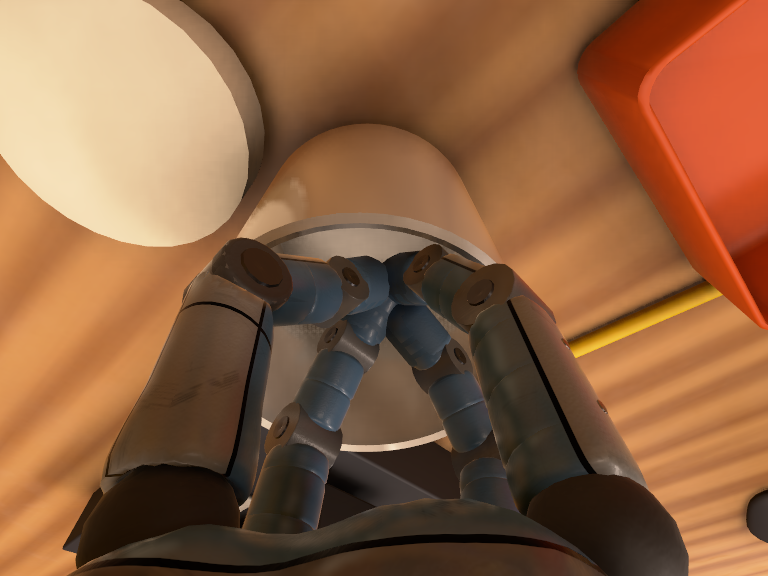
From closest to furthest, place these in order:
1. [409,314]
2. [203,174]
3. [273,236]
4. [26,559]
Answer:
[273,236]
[409,314]
[203,174]
[26,559]

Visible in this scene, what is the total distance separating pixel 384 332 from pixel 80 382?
25.0cm

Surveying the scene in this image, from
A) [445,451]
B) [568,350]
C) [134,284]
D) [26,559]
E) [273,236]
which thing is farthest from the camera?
[26,559]

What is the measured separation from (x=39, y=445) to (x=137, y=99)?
312mm

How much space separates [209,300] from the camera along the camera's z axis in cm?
6.3

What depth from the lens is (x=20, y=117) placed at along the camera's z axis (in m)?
0.131

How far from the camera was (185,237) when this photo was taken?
163 millimetres

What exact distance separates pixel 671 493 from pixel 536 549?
1.461ft

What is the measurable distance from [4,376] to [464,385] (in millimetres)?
306

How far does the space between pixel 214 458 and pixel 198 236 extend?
137mm

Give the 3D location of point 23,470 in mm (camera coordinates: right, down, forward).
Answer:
(-294, 149, 326)

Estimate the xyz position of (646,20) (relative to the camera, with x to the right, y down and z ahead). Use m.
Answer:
(0.084, -0.086, 0.128)

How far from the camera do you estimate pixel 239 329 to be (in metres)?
0.061

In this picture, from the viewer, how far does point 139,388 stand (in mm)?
266

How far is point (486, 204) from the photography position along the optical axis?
0.190m

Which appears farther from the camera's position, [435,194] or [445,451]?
[445,451]

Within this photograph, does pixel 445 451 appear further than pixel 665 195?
Yes

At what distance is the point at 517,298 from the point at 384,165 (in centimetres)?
6.9

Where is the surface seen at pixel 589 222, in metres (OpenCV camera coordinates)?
(0.101, -0.032, 0.196)

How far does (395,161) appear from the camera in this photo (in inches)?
5.00

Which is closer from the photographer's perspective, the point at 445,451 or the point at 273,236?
the point at 273,236

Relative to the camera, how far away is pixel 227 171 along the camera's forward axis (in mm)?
146

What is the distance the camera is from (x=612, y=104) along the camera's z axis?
137 millimetres
